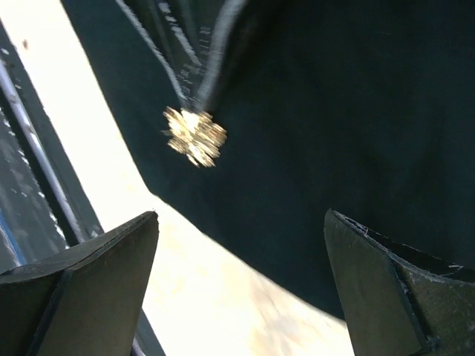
[request] To end up at the small pink-and-gold leaf-shaped brooch, should the garment at <342, 100> be nudged left or right?
[reply] Left.
[request] would the gripper's fingertips end up beyond the small pink-and-gold leaf-shaped brooch after going 12 cm forward? Yes or no?
[reply] Yes.
[request] In the direction the gripper is pointing, would moving 3 cm take the fingertips beyond the garment at <342, 100>? Yes or no?
[reply] No.
